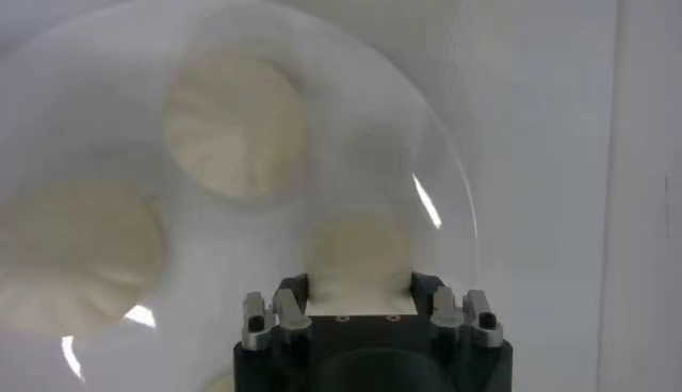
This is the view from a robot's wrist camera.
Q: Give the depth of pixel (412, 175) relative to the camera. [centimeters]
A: about 23.7cm
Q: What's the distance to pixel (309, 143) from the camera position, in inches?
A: about 8.8in
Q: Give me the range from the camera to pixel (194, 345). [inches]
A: about 8.3in
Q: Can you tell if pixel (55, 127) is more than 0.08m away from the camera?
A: yep
